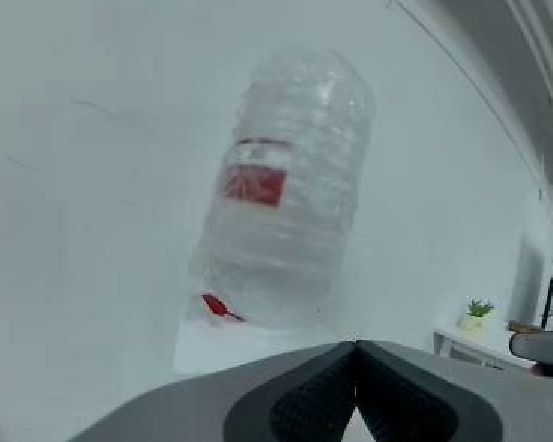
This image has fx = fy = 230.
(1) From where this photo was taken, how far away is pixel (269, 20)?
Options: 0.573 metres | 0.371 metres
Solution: 0.573 metres
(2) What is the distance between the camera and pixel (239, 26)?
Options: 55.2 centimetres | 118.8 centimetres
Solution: 55.2 centimetres
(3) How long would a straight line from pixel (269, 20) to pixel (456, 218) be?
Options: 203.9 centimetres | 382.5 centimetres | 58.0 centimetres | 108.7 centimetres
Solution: 108.7 centimetres
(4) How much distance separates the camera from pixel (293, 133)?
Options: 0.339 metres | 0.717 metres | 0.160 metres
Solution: 0.339 metres
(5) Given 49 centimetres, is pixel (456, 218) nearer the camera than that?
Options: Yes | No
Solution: No
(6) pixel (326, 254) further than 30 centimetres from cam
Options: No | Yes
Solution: Yes
